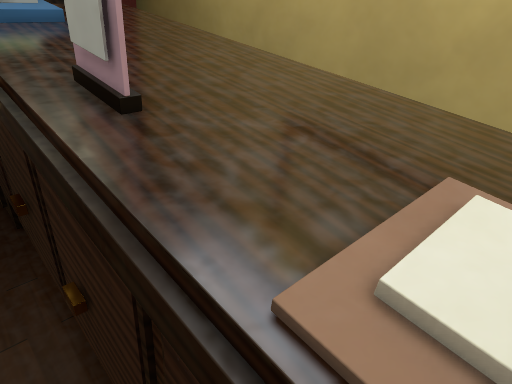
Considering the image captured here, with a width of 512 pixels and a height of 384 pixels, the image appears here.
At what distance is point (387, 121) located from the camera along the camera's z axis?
704mm

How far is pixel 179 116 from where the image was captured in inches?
24.39

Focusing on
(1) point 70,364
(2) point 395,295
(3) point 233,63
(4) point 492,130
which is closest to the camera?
(2) point 395,295

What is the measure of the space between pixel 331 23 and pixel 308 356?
167.1 centimetres

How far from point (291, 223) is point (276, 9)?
1.750 m

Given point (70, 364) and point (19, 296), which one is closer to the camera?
point (70, 364)

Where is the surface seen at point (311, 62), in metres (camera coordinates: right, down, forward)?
(0.278, -0.648, 1.787)

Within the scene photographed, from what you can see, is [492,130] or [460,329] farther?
[492,130]

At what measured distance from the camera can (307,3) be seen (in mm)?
1700

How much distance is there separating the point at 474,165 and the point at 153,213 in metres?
0.501

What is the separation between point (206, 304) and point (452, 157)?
48.7cm

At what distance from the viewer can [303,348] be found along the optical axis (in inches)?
10.55

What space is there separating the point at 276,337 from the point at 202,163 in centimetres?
27.7

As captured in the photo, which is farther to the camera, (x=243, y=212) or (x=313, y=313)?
(x=243, y=212)

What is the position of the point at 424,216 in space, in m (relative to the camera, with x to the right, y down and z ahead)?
(0.192, 0.028, 0.407)

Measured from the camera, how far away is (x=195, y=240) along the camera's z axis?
356 mm

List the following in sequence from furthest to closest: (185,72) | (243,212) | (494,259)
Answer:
(185,72), (243,212), (494,259)

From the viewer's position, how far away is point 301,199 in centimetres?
43.8

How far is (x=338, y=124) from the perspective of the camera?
2.177ft

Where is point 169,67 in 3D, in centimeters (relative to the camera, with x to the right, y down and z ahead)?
(-21.1, -30.4, 87.1)

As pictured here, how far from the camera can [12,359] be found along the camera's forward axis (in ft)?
4.225

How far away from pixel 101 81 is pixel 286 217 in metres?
0.453

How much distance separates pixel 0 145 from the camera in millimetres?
1266
